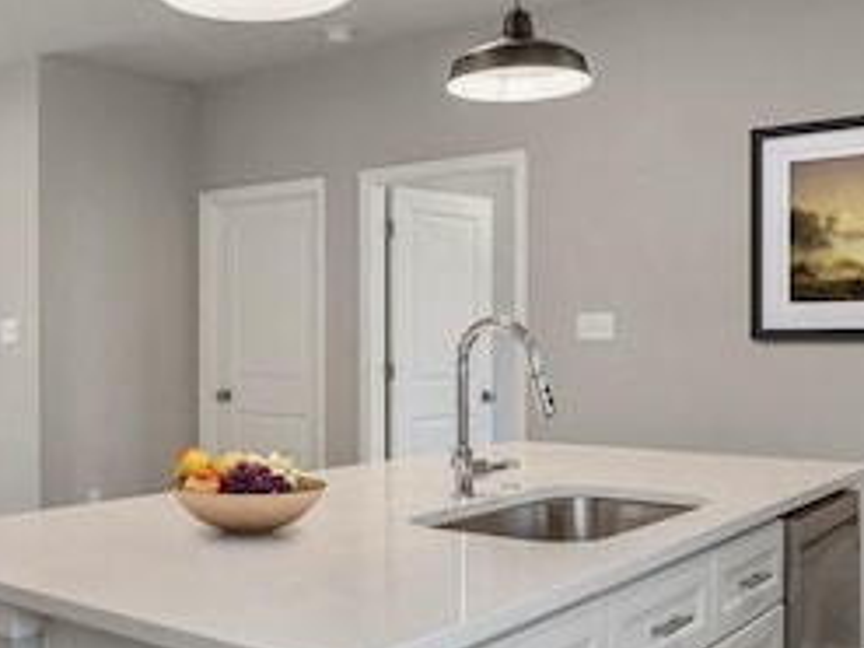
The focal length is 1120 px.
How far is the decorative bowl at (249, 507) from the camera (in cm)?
188.1
